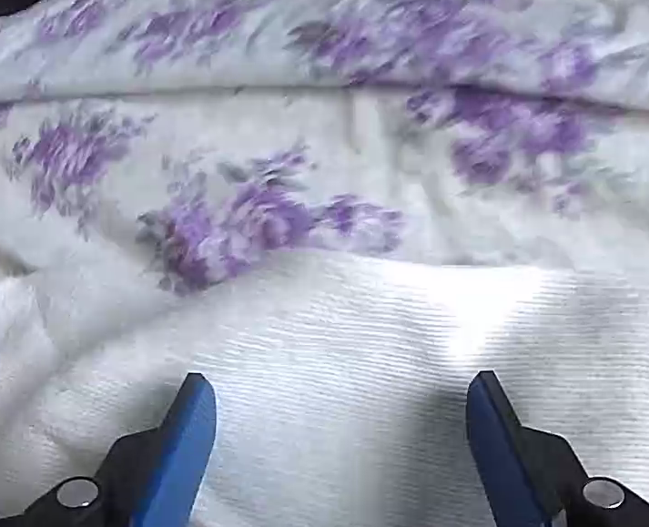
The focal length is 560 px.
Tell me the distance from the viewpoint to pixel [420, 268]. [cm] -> roughly 11.8 centimetres
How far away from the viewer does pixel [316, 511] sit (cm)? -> roughly 9.7 centimetres
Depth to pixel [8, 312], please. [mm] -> roughly 140 millimetres
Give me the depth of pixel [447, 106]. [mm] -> roughly 138 millimetres
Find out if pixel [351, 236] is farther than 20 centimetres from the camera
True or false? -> false
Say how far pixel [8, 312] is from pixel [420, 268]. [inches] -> roughly 4.4 inches
